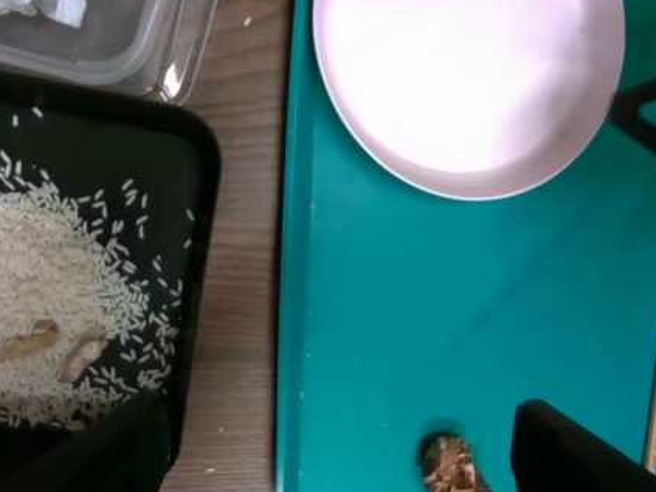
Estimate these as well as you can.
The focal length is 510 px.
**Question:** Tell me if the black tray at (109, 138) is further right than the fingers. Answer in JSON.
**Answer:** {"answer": false}

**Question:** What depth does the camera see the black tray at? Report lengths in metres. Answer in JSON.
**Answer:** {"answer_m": 0.257}

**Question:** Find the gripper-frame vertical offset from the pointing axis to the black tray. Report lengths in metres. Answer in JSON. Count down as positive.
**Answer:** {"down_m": -0.006}

